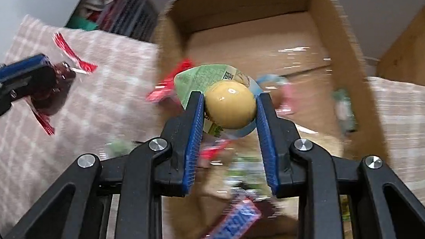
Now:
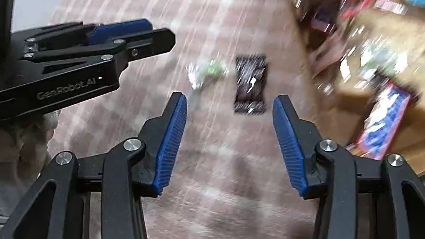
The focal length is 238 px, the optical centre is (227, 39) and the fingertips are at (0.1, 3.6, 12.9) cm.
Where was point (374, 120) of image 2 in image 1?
[219, 229]
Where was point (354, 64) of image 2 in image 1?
[221, 173]
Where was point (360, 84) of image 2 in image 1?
[224, 191]
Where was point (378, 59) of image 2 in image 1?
[248, 170]
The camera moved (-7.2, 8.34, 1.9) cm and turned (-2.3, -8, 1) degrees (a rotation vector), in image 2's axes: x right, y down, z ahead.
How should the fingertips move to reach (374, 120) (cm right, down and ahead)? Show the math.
In image 1: (219, 229)
Lens distortion: too large to triangulate
Estimated depth ≈ 11.3 cm
Right of the camera ≈ 8.6 cm
Down from the camera ≈ 4.7 cm
Offset = (right, down, depth) - fingertips = (8.6, 4.7, 11.3) - (0.1, 3.6, 12.9) = (8.5, 1.1, -1.6) cm
Between the fingers? no
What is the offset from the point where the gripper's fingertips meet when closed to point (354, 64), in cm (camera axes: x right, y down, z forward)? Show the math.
In image 1: (221, 173)
Lens distortion: too large to triangulate
Estimated depth ≈ 15.7 cm
Right of the camera ≈ 9.4 cm
Down from the camera ≈ 1.9 cm
Offset = (right, down, depth) - fingertips = (9.4, 1.9, 15.7) - (0.1, 3.6, 12.9) = (9.3, -1.7, 2.8) cm
Between the fingers? no
